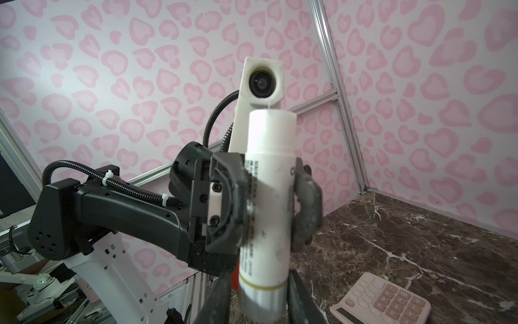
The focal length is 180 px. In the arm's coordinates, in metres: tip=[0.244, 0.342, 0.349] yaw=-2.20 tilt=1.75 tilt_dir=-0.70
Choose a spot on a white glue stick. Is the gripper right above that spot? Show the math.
White glue stick: at (270, 159)
Spot straight below the gripper: (255, 266)
Gap right in the image ~ 0.026 m
Gap up in the image ~ 0.002 m
Image right, in the arm's axes = (cos(yaw), sin(yaw)) = (cos(-2.20), sin(-2.20)) = (-0.589, -0.808)
Image up, in the arm's axes = (-sin(yaw), cos(yaw)) = (0.808, -0.589)
Move = gap right * image right + gap up * image up = 0.026 * (-0.589, -0.808) + 0.002 * (0.808, -0.589) = (-0.014, -0.022) m
New position = tip + move = (0.244, 0.342) + (-0.014, -0.022) = (0.230, 0.320) m
Distance to move = sqrt((-0.014)**2 + (-0.022)**2) = 0.026 m
Lined up (within 0.02 m)? 0.026 >= 0.02, so no
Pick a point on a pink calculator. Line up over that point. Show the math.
Pink calculator: at (376, 301)
Spot straight below the gripper: (255, 266)
Gap right in the image ~ 0.119 m
Gap up in the image ~ 0.193 m (measured parallel to the ground, though from here the point appears below the landing spot)
Image right, in the arm's axes = (cos(yaw), sin(yaw)) = (cos(-2.20), sin(-2.20)) = (-0.589, -0.808)
Image up, in the arm's axes = (-sin(yaw), cos(yaw)) = (0.808, -0.589)
Move = gap right * image right + gap up * image up = 0.119 * (-0.589, -0.808) + 0.193 * (0.808, -0.589) = (0.086, -0.210) m
New position = tip + move = (0.244, 0.342) + (0.086, -0.210) = (0.330, 0.132) m
Distance to move = sqrt(0.086**2 + (-0.210)**2) = 0.227 m
Lined up before moving (within 0.02 m)? 0.227 >= 0.02, so no
